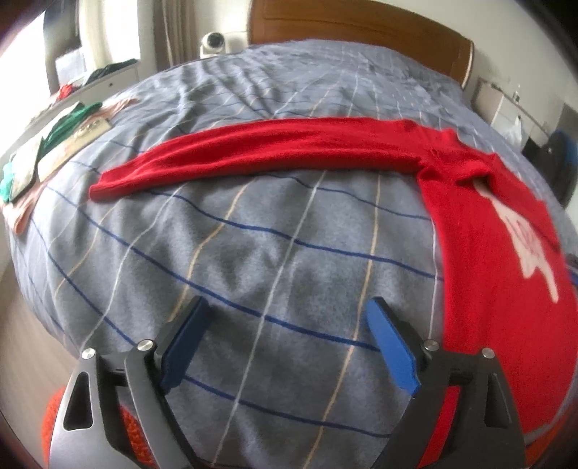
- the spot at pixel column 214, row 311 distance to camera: 4.2 inches
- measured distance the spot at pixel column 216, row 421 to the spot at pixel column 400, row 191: 8.1 inches
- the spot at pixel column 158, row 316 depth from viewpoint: 3.9 inches
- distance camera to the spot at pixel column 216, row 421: 3.1 inches
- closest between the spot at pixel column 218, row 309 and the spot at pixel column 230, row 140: the spot at pixel column 218, row 309
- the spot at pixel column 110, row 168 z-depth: 6.9 inches
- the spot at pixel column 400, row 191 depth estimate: 6.6 inches
